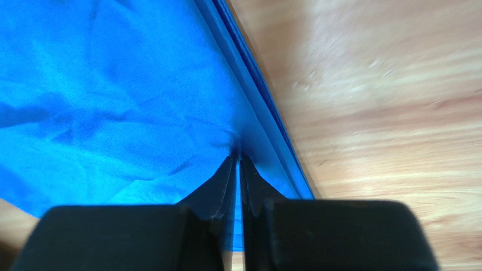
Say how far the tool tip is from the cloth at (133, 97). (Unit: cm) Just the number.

7.0

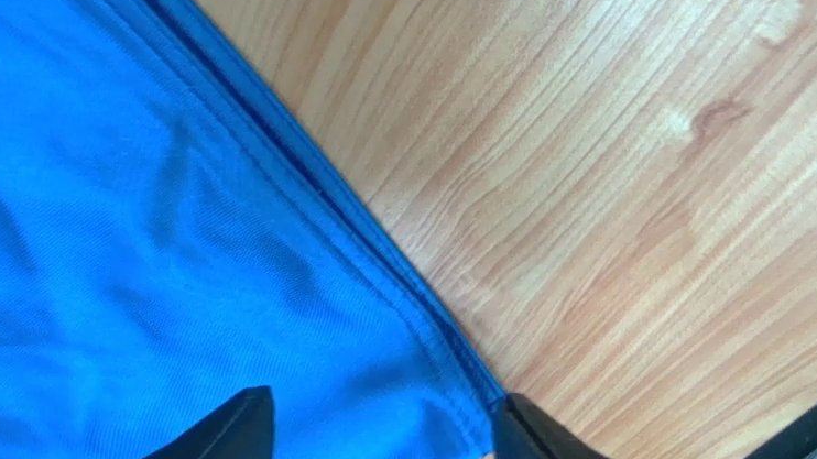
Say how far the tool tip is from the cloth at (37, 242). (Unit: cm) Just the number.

8.5

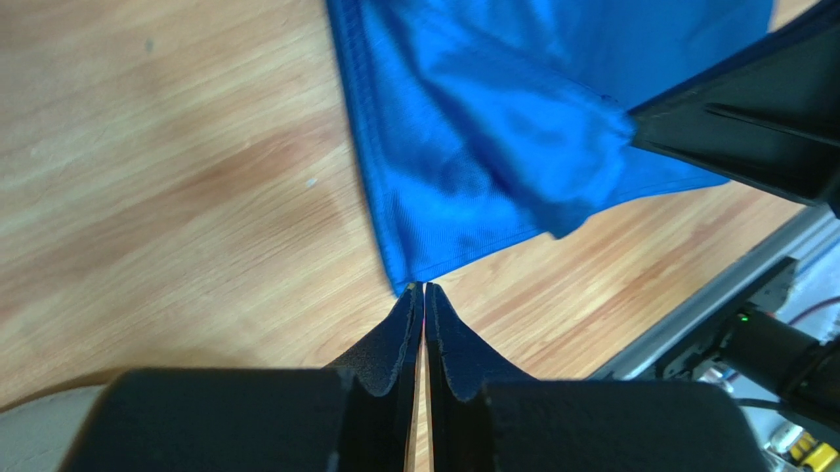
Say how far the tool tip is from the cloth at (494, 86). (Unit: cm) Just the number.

9.5

